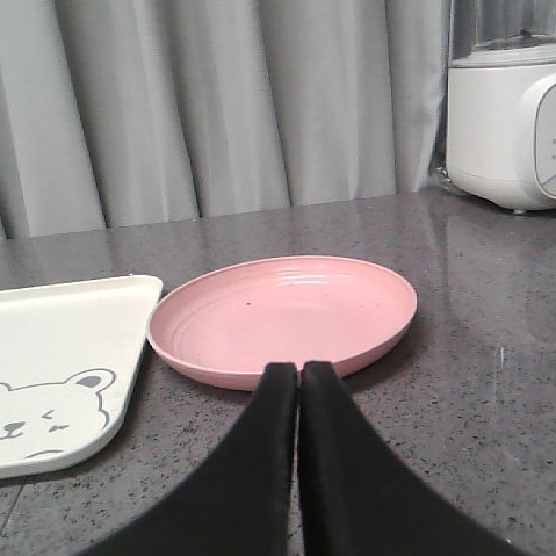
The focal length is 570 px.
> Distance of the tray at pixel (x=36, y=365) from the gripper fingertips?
It measures 0.362 m.
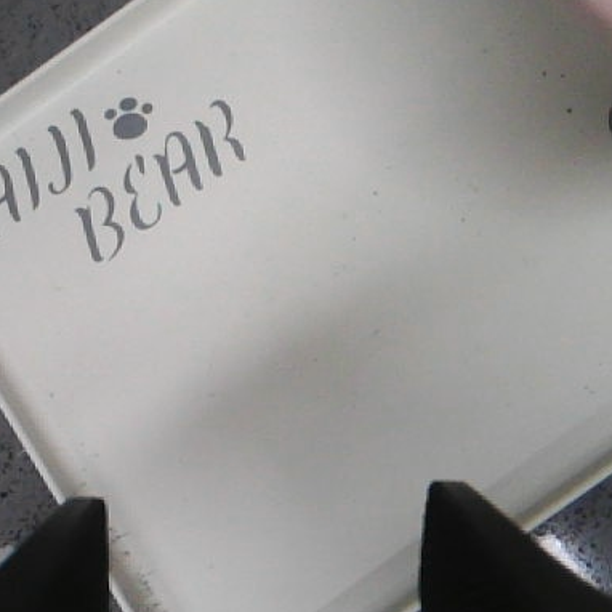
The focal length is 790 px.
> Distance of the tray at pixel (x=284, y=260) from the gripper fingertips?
It measures 0.203 m.
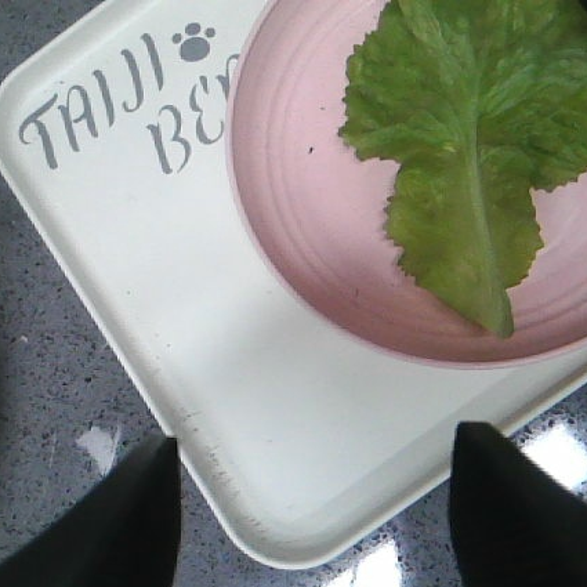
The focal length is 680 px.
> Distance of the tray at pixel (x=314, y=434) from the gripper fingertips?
It measures 0.175 m.
